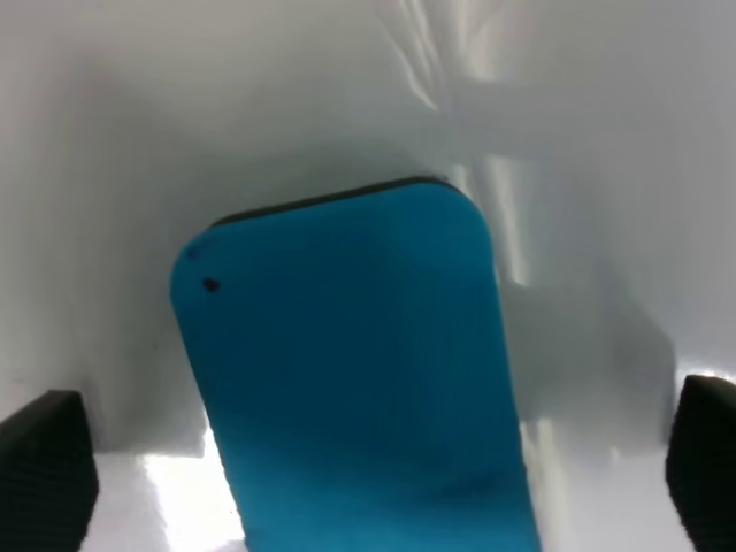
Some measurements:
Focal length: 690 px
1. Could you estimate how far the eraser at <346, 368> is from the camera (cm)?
11.1 cm
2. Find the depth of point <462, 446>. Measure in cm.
11.4 cm
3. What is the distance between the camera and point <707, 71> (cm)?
11.9 cm
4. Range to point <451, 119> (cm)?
11.9 cm
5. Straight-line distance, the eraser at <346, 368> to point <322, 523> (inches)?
1.1 in
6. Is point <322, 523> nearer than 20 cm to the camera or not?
Yes
